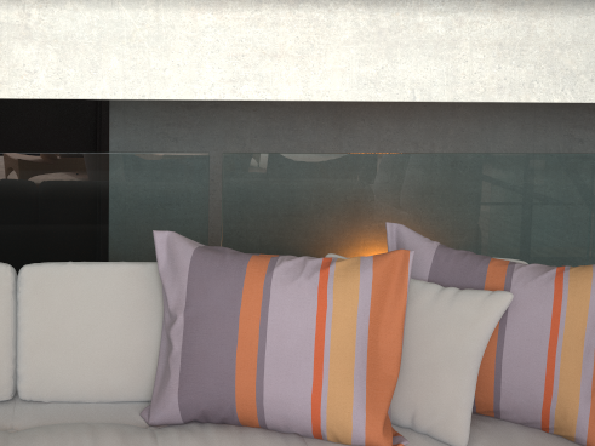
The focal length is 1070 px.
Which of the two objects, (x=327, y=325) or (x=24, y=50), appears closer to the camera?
(x=327, y=325)

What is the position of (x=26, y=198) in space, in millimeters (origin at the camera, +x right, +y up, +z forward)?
(-977, 88, 3785)

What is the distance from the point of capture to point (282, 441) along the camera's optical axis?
270 centimetres

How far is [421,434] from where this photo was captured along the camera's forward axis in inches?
110

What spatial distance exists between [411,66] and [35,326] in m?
1.45

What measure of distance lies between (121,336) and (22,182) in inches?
42.2

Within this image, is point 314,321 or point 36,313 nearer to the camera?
point 314,321

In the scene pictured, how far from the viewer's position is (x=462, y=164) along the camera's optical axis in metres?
4.10

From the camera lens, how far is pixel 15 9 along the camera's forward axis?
3.18 m

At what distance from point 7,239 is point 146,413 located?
3.97ft

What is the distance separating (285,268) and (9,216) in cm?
143

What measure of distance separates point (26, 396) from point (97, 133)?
227 cm

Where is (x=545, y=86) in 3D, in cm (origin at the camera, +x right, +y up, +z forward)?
(80, 44, 357)

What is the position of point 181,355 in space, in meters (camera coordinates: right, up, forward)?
(-0.30, -0.34, 2.78)

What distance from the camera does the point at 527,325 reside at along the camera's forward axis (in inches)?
111

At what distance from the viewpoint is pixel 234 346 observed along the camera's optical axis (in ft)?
8.92

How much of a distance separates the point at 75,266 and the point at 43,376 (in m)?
0.32

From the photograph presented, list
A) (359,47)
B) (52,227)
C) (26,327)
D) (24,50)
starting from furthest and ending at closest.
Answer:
1. (52,227)
2. (359,47)
3. (24,50)
4. (26,327)

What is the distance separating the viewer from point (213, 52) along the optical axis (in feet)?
10.9

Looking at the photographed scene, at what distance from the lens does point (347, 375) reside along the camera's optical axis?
2675 mm

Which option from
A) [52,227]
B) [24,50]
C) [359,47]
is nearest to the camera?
[24,50]

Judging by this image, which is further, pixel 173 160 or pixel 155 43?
pixel 173 160

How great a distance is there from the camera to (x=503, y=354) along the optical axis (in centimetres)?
284
